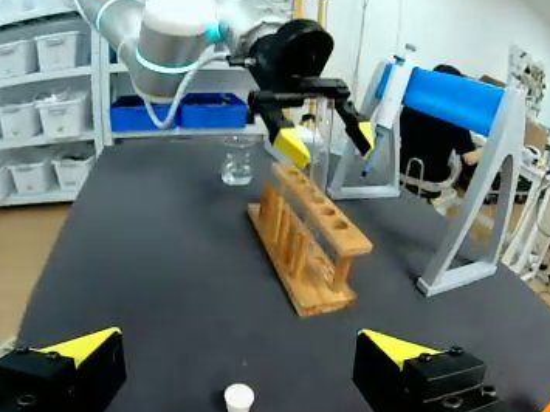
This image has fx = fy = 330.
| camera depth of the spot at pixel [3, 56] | 1362 millimetres |
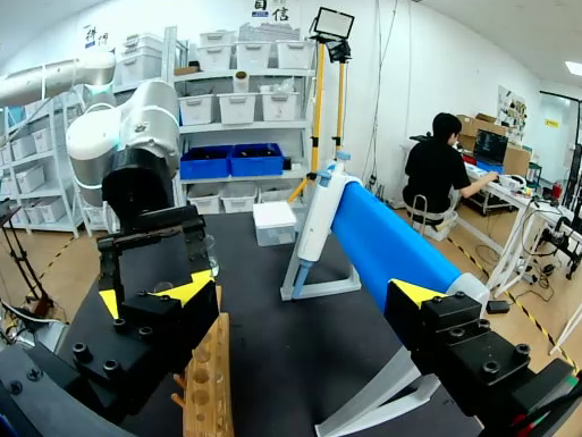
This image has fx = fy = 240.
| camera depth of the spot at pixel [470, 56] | 2024 millimetres |
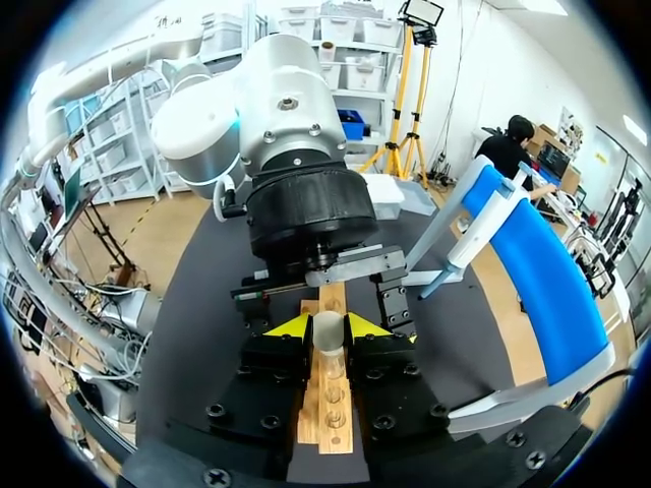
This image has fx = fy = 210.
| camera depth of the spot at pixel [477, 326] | 317 millimetres |
